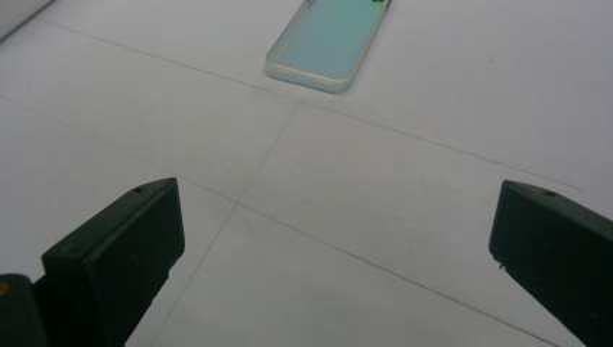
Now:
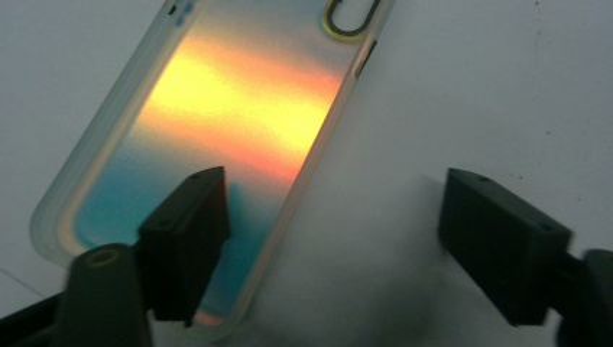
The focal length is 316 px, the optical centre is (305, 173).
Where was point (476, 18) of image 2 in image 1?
out of view
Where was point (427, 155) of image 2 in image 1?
[417, 34]
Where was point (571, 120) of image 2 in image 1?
[475, 19]
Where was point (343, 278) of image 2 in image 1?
[390, 73]
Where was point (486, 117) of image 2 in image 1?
[440, 21]
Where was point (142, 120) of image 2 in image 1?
[299, 36]
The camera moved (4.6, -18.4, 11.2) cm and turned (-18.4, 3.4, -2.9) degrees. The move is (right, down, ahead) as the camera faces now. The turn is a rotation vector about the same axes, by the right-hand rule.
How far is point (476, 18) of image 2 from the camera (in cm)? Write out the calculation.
In image 1: out of view, so can't triangulate
Estimated depth ≈ 11.5 cm
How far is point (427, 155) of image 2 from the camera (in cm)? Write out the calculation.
In image 1: (417, 34)
Lens distortion: small
Without the rotation = (417, 34) rotated by (18.4, -3.4, 2.9) degrees = (430, -100)
Shift in y = -100 - 155 = -255 px
Pixels from centre = -100 - 173 = -273 px
Depth = (focal length · move down - pixels from centre · move ahead) / shift = (316 · (-18.4) - (-273) · 11.2) / (-255) = (-5814.4 - (-3057.6)) / (-255) = -2756.8 / (-255) = 10.8 cm
